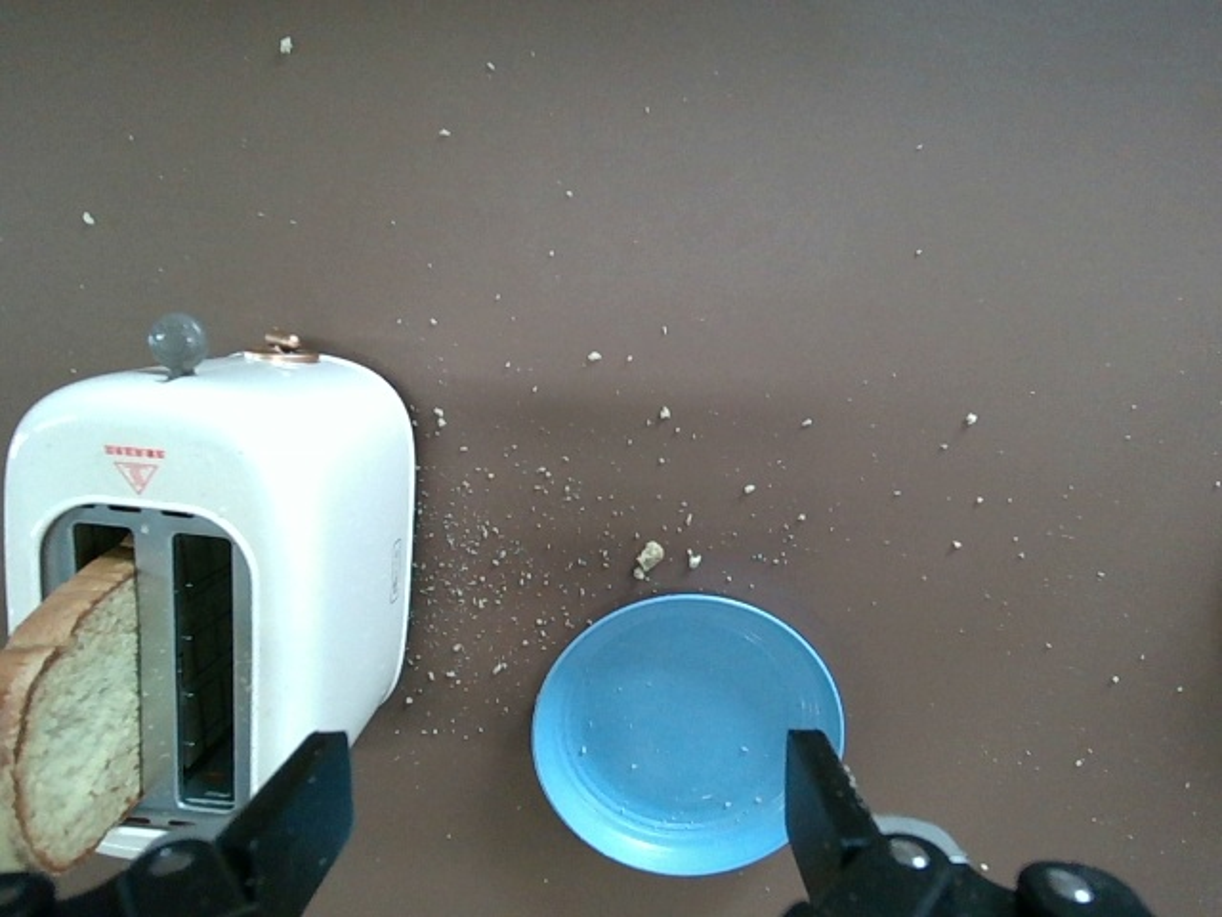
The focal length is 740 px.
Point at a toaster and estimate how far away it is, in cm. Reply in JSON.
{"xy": [252, 469], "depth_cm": 29.3}
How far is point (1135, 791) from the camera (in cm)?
49.5
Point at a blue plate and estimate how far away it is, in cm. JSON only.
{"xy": [669, 707], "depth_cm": 48.2}
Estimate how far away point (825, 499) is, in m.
0.457
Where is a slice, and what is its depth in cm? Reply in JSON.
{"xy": [69, 660], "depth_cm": 26.8}
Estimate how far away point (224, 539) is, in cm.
33.8
